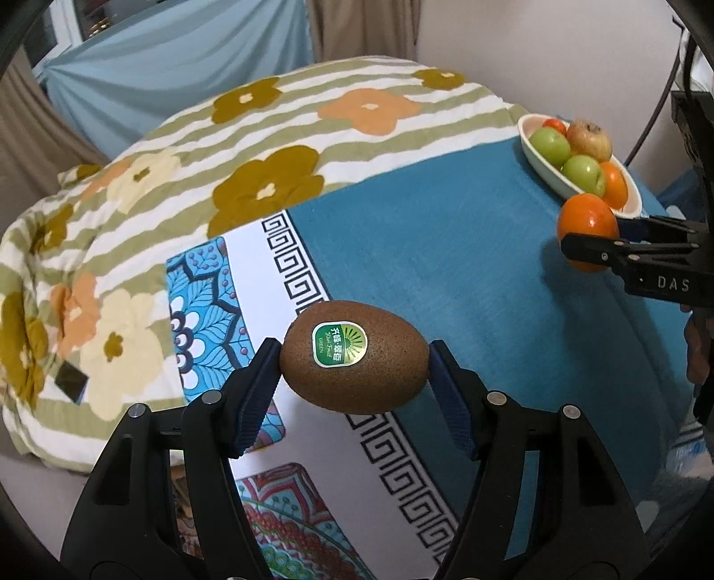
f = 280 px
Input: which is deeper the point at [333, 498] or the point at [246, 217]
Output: point at [246, 217]
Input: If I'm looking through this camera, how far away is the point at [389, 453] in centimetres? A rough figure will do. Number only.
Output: 14
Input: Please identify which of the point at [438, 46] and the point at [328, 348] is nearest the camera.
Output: point at [328, 348]
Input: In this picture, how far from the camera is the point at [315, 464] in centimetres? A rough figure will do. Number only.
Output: 13
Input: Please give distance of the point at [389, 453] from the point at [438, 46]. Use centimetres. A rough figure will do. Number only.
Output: 150
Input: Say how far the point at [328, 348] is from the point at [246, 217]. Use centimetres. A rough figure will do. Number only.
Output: 47
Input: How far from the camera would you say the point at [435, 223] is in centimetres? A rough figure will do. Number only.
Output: 23
